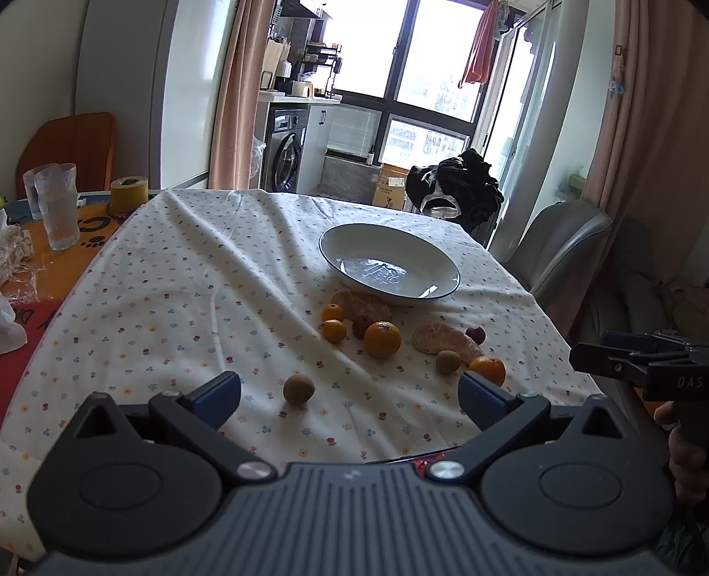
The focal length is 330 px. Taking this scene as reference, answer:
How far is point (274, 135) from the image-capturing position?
5.624 ft

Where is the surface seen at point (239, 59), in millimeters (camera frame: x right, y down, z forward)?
(-456, -972, 1043)

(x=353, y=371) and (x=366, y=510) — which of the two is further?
(x=353, y=371)

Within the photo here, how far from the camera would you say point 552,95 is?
106.3 cm

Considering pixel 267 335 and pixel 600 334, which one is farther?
pixel 600 334

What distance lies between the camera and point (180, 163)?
1.045 metres

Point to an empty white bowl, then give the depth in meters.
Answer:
[389, 268], 0.508 meters

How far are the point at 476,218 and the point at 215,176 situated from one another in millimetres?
1163

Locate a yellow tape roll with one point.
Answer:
[129,193]

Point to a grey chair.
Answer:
(558, 244)

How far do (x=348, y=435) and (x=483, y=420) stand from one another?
0.179 metres

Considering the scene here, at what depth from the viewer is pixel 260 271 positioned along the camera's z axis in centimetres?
43.2

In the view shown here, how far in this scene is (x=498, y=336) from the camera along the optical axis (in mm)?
430

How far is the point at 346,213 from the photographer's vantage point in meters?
0.682

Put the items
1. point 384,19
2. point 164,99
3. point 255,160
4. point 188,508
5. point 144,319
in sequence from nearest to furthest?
point 188,508, point 144,319, point 164,99, point 255,160, point 384,19

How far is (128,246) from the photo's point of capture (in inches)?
16.10

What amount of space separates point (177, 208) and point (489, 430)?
609 mm

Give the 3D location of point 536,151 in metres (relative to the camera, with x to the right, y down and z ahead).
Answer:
(0.845, -0.654, 1.224)

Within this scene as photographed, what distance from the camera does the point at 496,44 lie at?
1766 millimetres

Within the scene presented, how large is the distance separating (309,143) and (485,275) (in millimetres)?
2173
